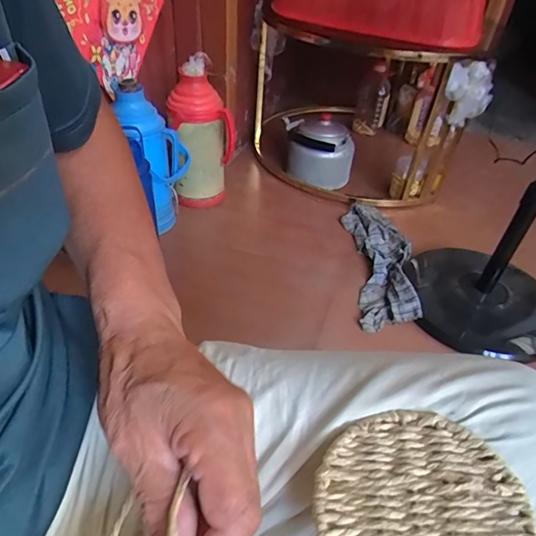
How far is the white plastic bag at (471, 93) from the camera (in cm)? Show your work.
Edge pixels: (463, 60), (463, 126)
True size ~ 18.3 cm
Apparent size = 126 - 60 = 66 px
Focal length ~ 430 px
Depth = focal length * true size / apparent size = 430 * 18.3 / 66 = 119.2 cm
